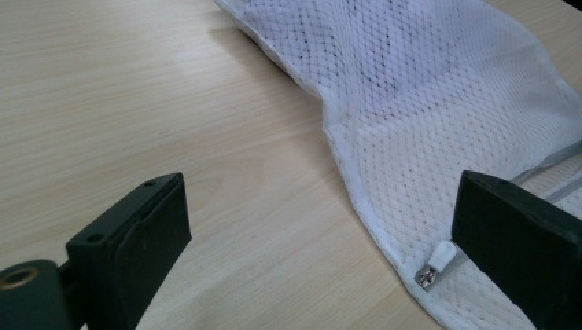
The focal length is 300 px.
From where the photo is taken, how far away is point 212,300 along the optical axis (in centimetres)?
15.0

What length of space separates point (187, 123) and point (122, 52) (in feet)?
0.289

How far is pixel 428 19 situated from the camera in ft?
0.834

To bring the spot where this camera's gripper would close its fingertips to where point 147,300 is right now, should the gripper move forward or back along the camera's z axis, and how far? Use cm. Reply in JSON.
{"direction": "back", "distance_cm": 4.2}

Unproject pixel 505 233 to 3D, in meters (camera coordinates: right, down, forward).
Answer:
(0.055, 0.017, 0.076)

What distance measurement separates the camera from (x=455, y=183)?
203 millimetres

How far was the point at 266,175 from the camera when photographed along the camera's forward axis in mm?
194

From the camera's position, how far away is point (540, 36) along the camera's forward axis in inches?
15.63

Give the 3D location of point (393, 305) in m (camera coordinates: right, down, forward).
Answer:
(0.056, 0.077, 0.162)

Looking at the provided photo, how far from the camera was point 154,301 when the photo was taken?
0.146 meters

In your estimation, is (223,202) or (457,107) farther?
(457,107)

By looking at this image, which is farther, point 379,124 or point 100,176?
point 379,124

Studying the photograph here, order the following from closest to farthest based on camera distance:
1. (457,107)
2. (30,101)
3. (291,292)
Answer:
(291,292)
(30,101)
(457,107)

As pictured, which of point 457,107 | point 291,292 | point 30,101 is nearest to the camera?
point 291,292

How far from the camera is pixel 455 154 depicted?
214mm

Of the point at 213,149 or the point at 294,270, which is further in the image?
the point at 213,149

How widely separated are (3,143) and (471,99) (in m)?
0.329

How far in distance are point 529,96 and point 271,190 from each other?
25.5cm

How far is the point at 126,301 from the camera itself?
0.062m

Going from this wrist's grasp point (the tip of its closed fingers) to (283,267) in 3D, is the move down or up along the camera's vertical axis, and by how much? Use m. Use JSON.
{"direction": "down", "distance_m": 0.049}

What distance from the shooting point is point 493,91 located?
0.255m

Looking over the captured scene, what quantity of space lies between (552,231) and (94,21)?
0.317 metres

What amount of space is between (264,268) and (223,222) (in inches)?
1.40

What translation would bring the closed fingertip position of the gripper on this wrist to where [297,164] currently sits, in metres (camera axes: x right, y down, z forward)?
(-0.006, -0.008, 0.089)

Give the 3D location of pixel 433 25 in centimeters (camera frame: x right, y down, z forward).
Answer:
(12.2, -12.0, 25.5)

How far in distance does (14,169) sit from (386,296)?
222 mm

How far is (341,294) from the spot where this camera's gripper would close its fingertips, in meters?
0.081
